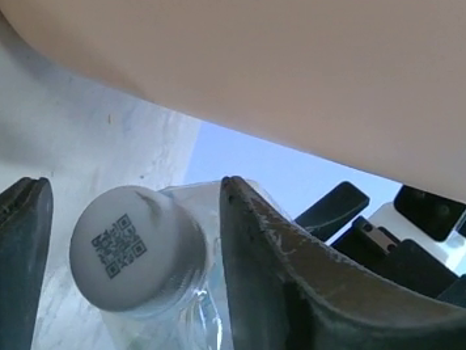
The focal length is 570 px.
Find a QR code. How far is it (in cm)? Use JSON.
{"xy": [118, 244], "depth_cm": 14.2}
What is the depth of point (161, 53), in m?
0.192
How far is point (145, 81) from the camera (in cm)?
21.5
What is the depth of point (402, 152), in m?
0.179
